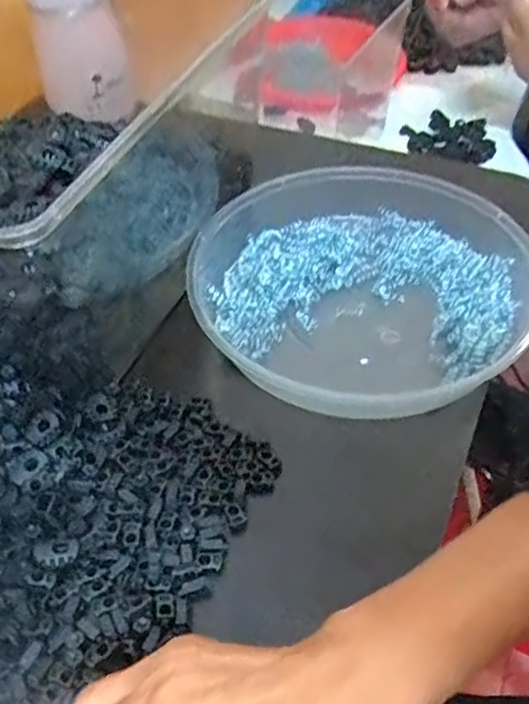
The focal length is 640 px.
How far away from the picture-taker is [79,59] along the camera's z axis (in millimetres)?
589

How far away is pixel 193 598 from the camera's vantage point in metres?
0.32

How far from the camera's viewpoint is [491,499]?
50.2cm

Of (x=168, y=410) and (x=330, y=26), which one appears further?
(x=330, y=26)

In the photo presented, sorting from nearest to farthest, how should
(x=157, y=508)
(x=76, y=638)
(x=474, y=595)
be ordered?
(x=474, y=595) < (x=76, y=638) < (x=157, y=508)

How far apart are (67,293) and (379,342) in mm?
204

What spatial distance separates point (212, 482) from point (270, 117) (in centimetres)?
61.0

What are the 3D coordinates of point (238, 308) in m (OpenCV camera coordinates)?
(-0.017, -0.026, 0.458)

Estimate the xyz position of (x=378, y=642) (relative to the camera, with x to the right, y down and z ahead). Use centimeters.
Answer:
(4.2, 10.7, 21.8)

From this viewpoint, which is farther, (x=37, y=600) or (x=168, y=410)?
(x=168, y=410)

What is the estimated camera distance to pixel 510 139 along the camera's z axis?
78.3 cm

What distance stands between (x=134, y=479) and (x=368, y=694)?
202 millimetres

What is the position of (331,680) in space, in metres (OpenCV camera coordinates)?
(0.023, 0.113, 0.202)

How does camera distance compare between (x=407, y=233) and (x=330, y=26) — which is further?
(x=330, y=26)

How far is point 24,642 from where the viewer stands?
11.58 inches

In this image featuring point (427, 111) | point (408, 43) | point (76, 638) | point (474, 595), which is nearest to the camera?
point (474, 595)

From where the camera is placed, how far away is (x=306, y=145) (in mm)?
653

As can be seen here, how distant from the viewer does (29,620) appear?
0.30 meters

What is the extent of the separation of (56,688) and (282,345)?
0.25 m

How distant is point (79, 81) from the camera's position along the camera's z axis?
23.56 inches

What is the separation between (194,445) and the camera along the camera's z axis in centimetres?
37.9

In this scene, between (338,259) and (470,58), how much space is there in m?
0.56

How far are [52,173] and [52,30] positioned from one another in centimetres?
23.4
